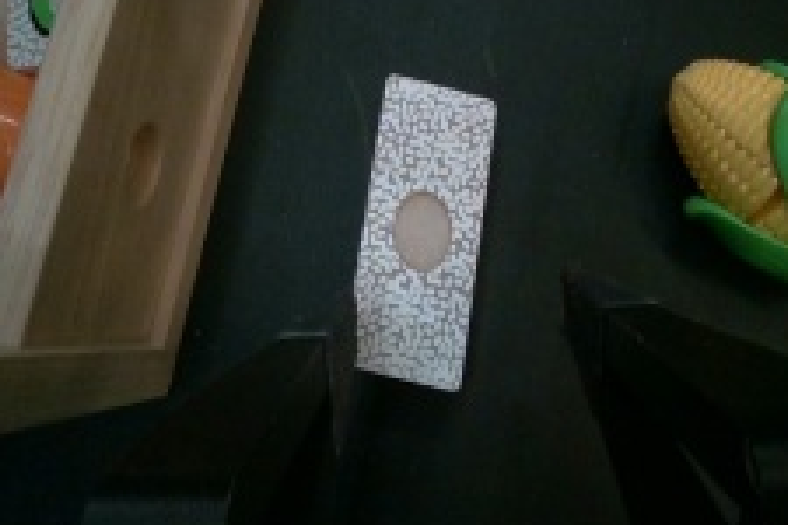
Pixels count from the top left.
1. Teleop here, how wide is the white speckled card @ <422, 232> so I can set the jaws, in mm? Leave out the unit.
36
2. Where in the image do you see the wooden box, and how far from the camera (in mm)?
<159, 85>, 150 mm
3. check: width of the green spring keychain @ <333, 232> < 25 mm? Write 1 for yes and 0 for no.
Not in this picture.
